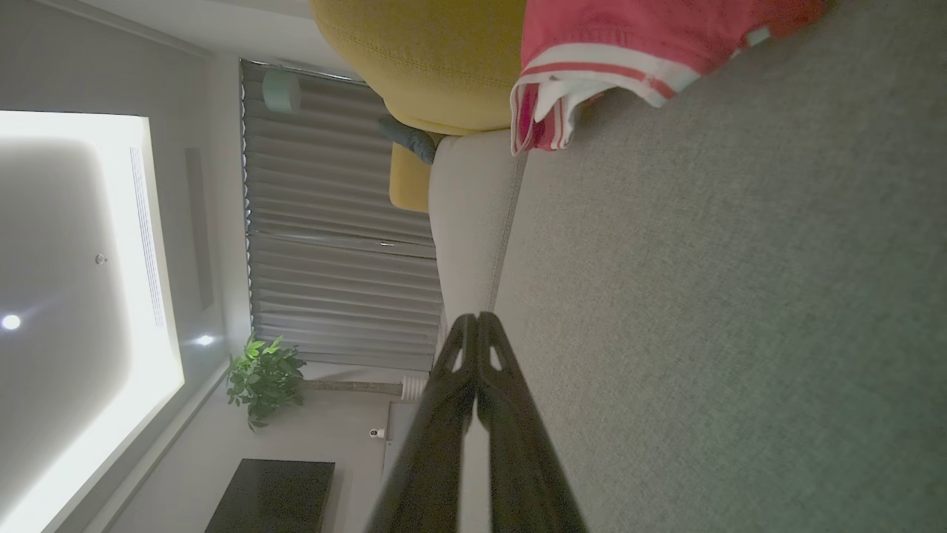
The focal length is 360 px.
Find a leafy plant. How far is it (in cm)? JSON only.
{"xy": [264, 369], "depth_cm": 337.4}
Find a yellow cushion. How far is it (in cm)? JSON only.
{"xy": [432, 49], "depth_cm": 46.7}
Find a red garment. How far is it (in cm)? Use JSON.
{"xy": [639, 45], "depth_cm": 14.1}
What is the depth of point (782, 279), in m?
0.12
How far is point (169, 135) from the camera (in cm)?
277.4
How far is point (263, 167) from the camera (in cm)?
346.5
